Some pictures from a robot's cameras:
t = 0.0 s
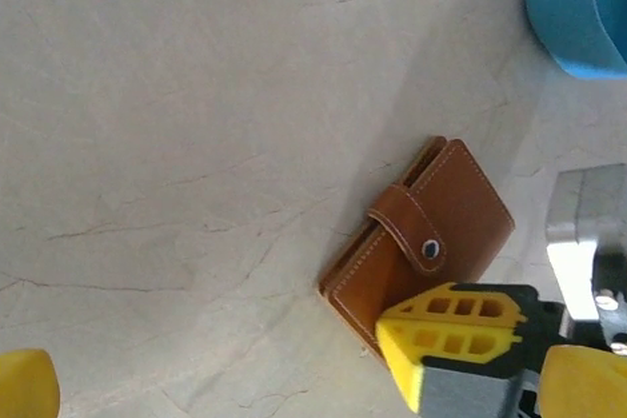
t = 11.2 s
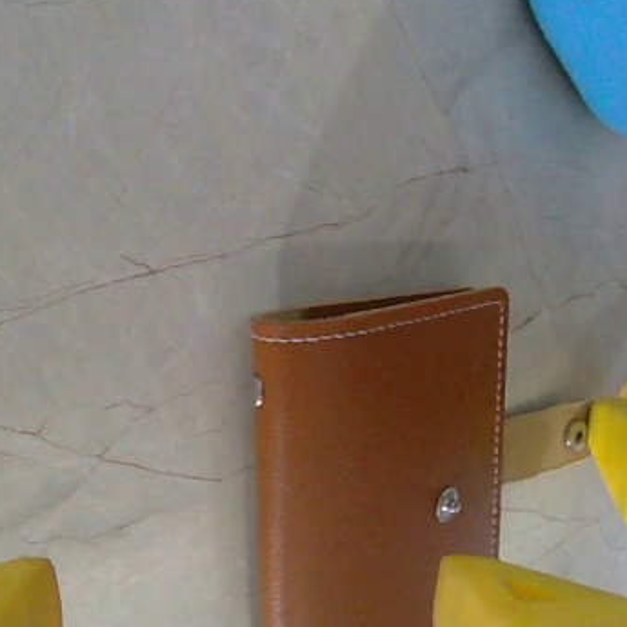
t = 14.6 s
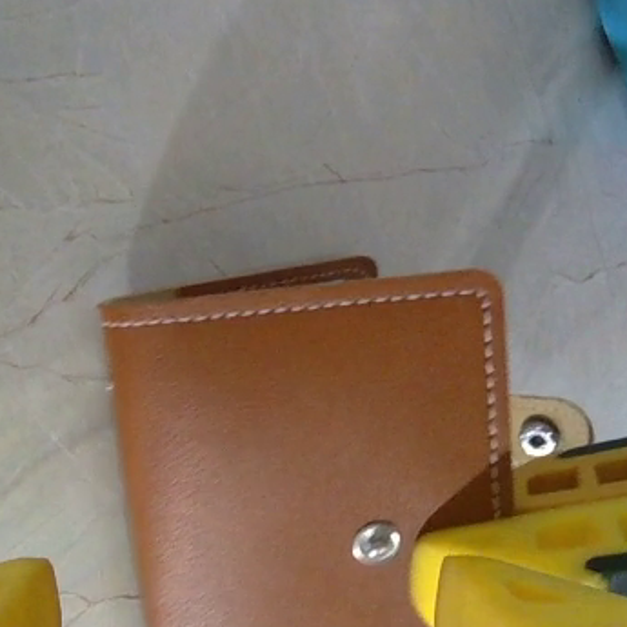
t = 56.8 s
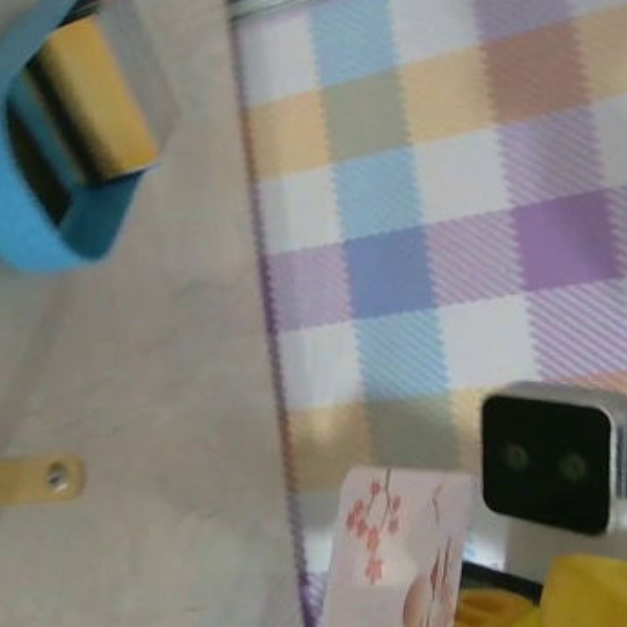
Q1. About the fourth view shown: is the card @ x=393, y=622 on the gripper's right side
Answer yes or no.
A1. Yes

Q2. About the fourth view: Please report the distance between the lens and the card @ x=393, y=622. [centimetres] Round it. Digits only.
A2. 14

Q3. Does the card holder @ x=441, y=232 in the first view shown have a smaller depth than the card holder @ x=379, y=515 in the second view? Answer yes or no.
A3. No

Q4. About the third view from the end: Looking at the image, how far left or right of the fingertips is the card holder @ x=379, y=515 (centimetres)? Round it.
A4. 3 to the right

